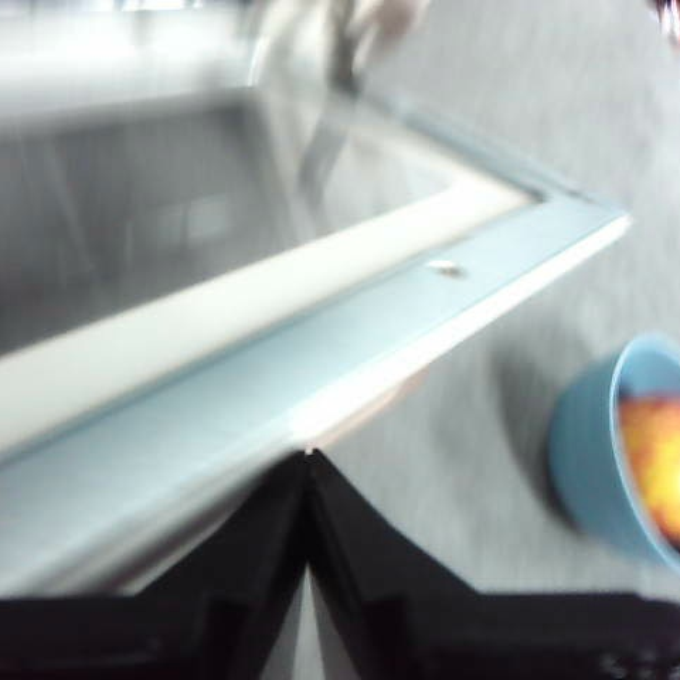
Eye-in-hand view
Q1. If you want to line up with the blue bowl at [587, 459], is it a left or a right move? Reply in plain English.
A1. The side of the gripper that the blue bowl at [587, 459] is on is the right.

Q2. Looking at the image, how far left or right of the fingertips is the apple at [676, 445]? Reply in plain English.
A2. The horizontal offset in the image from the tool tip to the apple at [676, 445] is 0.187 metres to the right.

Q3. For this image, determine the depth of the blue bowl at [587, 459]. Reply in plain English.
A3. Looking through the camera, the blue bowl at [587, 459] is about 0.313 metres away.

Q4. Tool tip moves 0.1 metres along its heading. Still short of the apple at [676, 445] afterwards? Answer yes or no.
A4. Yes.

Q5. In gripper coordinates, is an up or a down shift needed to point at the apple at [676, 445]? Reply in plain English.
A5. To aim directly at the apple at [676, 445], the end effector must shift, in its own frame, down.

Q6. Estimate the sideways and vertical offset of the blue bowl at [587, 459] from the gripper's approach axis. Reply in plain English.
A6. The alignment correction needed for the blue bowl at [587, 459] in the gripper's own frame is 0.136 metres to the right and 0.093 metres down.

